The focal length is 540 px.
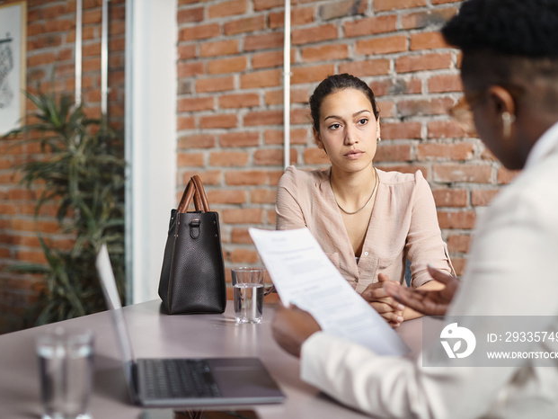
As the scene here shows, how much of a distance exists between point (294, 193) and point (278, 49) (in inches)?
39.9

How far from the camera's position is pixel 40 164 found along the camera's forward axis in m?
2.48

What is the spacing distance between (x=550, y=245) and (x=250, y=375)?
49 cm

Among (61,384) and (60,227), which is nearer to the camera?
(61,384)

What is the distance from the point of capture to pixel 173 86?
2.94 meters

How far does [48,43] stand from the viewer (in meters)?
2.53

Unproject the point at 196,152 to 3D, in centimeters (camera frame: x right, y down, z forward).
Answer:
(-44, -31, 289)

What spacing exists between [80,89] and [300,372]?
7.49ft

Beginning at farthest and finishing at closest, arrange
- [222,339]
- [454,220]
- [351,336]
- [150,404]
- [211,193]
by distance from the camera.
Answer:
[211,193] > [454,220] > [222,339] > [351,336] > [150,404]

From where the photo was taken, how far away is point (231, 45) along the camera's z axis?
8.99 feet

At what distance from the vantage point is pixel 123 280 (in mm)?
2856

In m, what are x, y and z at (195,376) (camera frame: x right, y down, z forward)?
(-0.13, 0.26, 0.84)

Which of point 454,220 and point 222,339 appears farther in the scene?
point 454,220

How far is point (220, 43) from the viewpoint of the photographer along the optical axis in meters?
2.78

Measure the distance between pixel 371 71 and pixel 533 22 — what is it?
68.2 inches

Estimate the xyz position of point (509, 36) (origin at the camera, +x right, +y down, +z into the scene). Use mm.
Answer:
(302, -226, 703)

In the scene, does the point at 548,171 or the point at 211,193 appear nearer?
the point at 548,171

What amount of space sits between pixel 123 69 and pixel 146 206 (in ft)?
2.42

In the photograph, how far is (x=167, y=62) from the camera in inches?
114

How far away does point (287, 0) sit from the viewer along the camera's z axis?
100 inches

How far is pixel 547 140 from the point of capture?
687mm

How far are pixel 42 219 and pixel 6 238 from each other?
0.64 feet

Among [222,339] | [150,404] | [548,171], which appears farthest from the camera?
[222,339]
